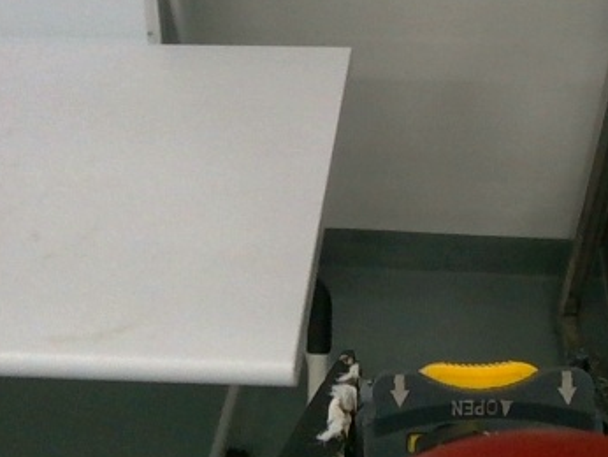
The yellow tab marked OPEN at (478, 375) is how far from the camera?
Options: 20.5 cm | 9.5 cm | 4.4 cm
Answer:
9.5 cm
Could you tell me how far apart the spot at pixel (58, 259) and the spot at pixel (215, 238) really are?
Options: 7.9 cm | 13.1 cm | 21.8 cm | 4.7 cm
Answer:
13.1 cm
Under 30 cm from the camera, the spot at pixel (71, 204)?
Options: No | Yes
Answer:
No
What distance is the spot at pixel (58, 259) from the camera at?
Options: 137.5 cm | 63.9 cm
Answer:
63.9 cm
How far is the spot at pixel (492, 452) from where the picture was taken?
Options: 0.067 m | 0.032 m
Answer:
0.067 m
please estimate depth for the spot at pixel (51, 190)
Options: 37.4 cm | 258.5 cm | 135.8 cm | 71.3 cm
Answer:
71.3 cm
